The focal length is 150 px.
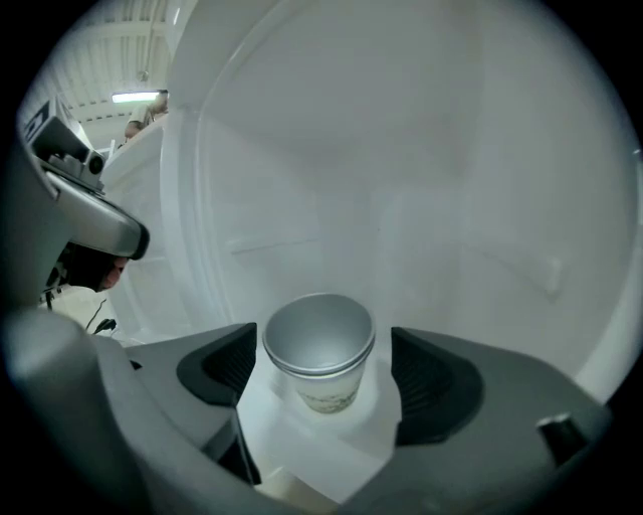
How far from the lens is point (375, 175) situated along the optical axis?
0.671 ft

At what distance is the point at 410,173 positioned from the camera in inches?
7.36

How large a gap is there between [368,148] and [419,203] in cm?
11.3

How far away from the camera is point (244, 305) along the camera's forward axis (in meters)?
0.33

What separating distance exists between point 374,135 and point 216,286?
0.45 metres

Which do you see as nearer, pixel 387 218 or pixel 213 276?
pixel 387 218

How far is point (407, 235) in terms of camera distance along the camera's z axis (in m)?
0.21

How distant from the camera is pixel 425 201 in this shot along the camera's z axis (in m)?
0.19

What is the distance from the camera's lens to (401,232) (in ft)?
0.70

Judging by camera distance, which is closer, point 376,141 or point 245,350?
point 245,350

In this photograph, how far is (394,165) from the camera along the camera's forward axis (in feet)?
0.63

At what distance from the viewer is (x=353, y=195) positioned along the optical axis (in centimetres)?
22.3

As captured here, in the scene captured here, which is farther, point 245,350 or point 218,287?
point 218,287

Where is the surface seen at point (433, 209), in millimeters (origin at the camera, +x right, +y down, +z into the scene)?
(161, -67, 187)

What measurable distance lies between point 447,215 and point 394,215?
81mm

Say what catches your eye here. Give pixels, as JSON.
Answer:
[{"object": "cup", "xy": [319, 346]}]

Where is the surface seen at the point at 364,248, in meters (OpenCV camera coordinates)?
(0.066, -0.011, 0.240)

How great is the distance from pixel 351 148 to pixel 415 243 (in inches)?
6.97
